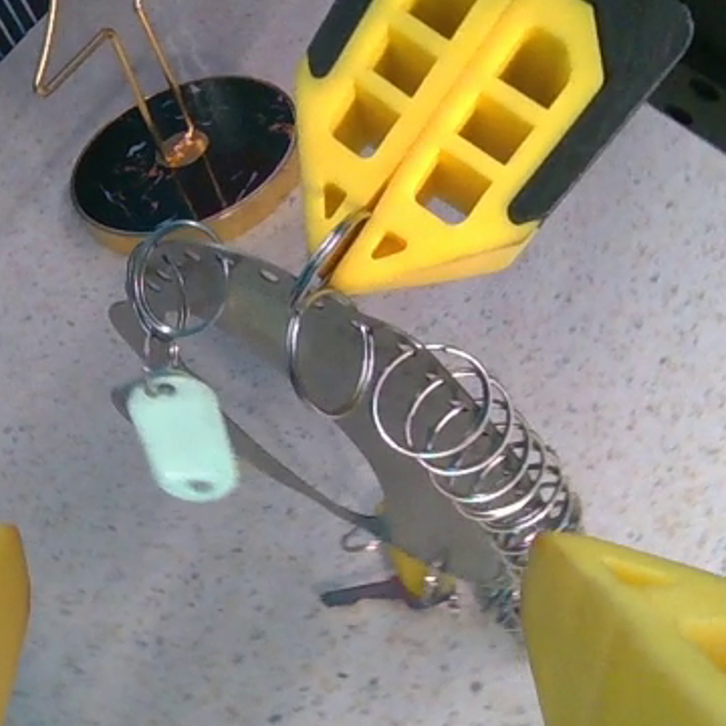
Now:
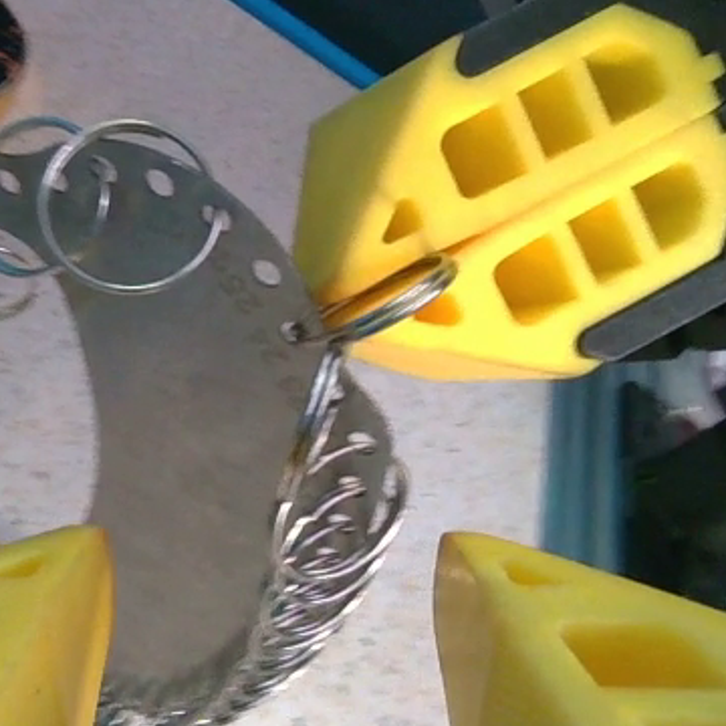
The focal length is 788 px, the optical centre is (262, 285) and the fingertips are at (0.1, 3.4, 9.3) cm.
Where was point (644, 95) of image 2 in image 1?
out of view
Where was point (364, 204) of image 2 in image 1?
[305, 200]
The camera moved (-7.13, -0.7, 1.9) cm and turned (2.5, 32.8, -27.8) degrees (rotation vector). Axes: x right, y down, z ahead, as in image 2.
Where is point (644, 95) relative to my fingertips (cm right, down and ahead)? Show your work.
In image 1: out of view, so can't triangulate
Depth ~ 11.0 cm
Right of the camera = (x - centre x) * depth / focal length = (644 - 262) * 11.0 / 788 = 5.3 cm
Down from the camera = (y - centre y) * depth / focal length = (95 - 285) * 11.0 / 788 = -2.7 cm
From the fingertips = (right, down, depth) - fingertips = (5.3, -2.7, 11.0) - (0.1, 3.4, 9.3) = (5.2, -6.1, 1.7) cm
Between the fingers? no
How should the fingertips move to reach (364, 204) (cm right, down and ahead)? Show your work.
In image 1: (305, 200)
Lens distortion: small
Without the rotation = (305, 200) rotated by (-2.5, -32.8, 27.8) degrees = (-131, 140)
Parallax in x = -131 - 364 = -495 px
Pixels from centre = -131 - 262 = -393 px
Depth = (focal length * move right - pixels from centre * move ahead) / parallax = (788 * (-7.13) - (-393) * 1.9) / (-495) = (-5618.44 - (-746.7)) / (-495) = -4871.74 / (-495) = 9.8 cm
Right of the camera = (x - centre x) * depth / focal length = (364 - 262) * 9.8 / 788 = 1.3 cm
Down from the camera = (y - centre y) * depth / focal length = (204 - 285) * 9.8 / 788 = -1.0 cm
From the fingertips = (right, down, depth) - fingertips = (1.3, -1.0, 9.8) - (0.1, 3.4, 9.3) = (1.2, -4.4, 0.5) cm
Between the fingers? no
